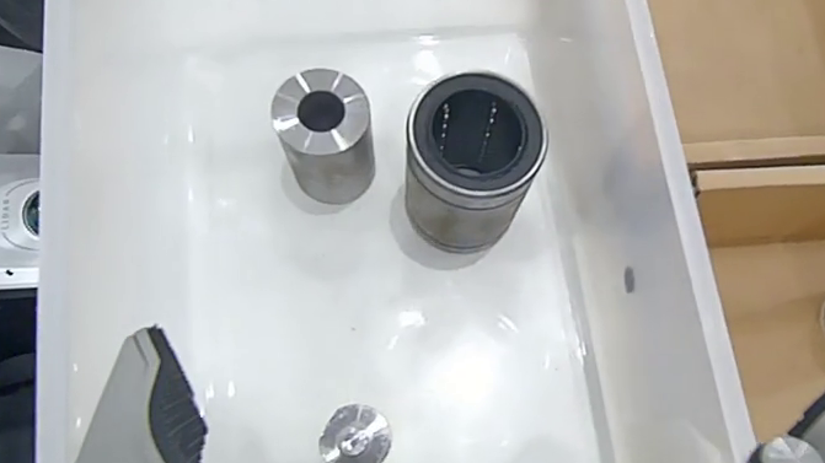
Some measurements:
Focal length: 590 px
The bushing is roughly 3.5 cm across.
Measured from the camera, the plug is 20.1 cm away.
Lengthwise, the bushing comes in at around 5.9 cm.
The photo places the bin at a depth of 16.4 cm.
